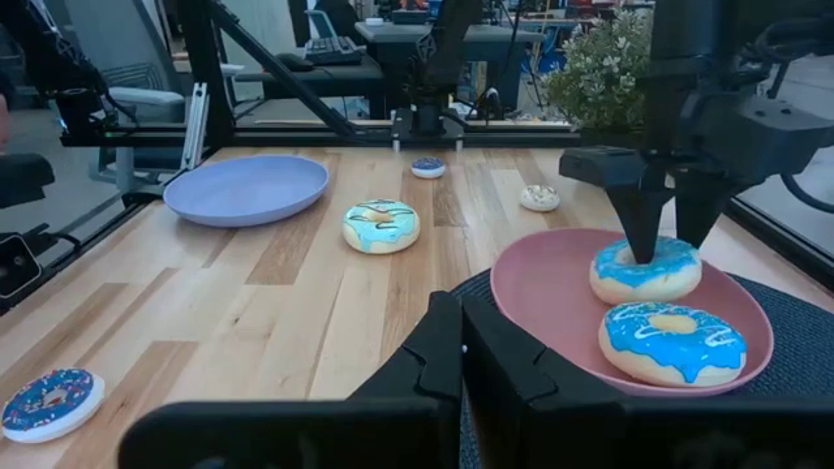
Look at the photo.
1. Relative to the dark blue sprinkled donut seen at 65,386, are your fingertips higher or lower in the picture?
The fingertips are higher in the picture.
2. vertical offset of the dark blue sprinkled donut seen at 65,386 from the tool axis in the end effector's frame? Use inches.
It's 4.8in down.
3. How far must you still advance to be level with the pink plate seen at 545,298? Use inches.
It's 8.3in.
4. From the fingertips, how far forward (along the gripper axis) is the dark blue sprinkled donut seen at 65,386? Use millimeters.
About 112mm.
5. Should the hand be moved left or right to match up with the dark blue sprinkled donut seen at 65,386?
Left, I think.
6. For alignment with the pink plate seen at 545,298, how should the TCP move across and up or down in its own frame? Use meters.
Shift 0.092m right and 0.114m down.
